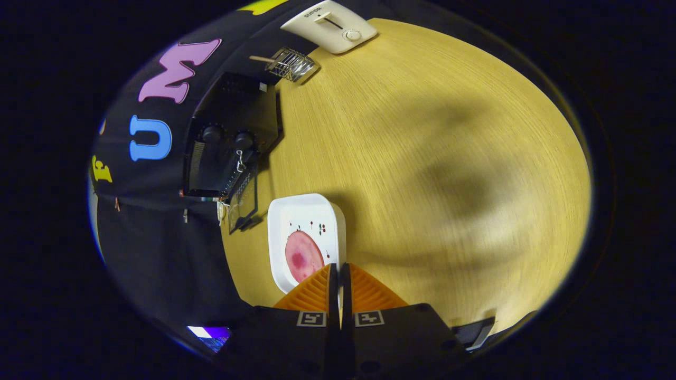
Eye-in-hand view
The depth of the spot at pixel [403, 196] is 17.0 cm.
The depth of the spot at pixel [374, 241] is 18.9 cm.
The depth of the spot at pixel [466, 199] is 13.0 cm.
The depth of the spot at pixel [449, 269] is 13.5 cm.
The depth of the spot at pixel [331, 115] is 22.8 cm.
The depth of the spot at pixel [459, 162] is 13.3 cm.
